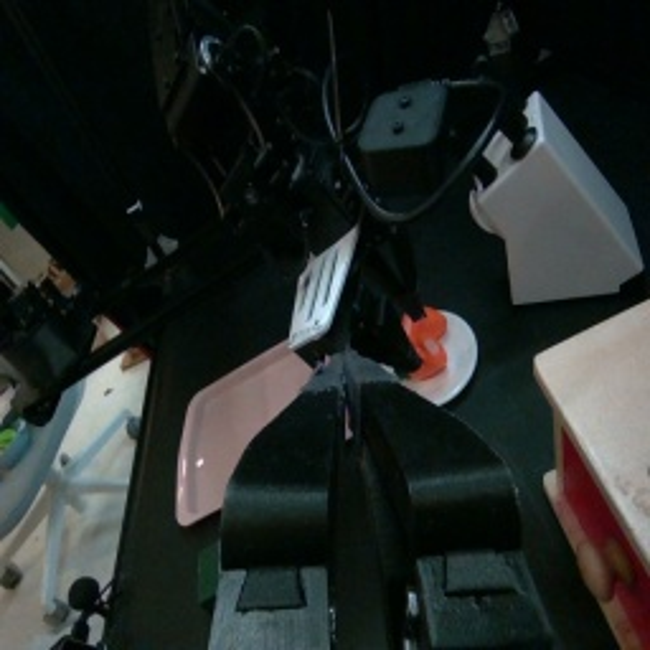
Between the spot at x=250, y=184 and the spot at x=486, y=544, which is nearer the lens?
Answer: the spot at x=486, y=544
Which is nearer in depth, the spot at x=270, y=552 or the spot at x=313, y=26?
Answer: the spot at x=270, y=552
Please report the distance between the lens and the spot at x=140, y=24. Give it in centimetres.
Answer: 64.3 centimetres
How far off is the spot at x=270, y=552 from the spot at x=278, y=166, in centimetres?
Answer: 22.7 centimetres
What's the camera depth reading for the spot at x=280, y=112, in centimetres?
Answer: 26.5 centimetres
